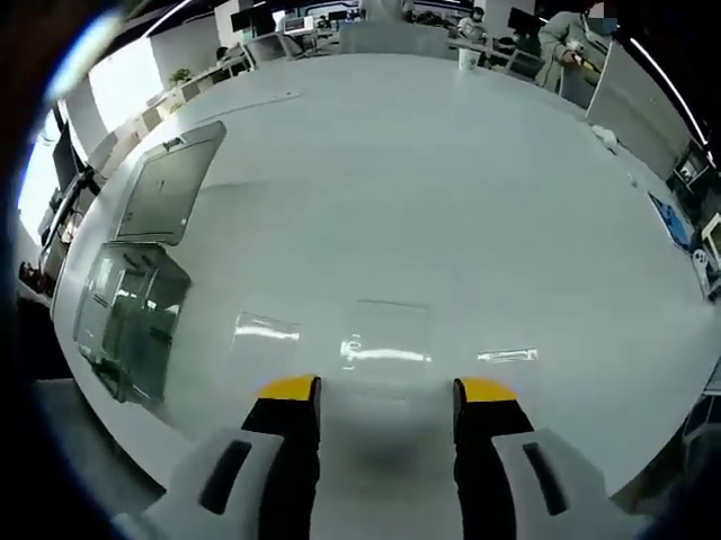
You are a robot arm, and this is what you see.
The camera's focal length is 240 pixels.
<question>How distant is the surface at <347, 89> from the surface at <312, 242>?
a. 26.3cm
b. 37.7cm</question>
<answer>b.</answer>
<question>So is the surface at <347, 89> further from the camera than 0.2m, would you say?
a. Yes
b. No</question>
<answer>a.</answer>
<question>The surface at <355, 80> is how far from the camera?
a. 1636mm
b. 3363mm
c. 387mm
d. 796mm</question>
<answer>c.</answer>
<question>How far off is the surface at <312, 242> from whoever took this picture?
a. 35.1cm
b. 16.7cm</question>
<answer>b.</answer>
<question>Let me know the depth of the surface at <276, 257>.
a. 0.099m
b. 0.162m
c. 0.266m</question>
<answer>b.</answer>
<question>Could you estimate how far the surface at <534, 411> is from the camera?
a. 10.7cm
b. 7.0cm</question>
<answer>a.</answer>
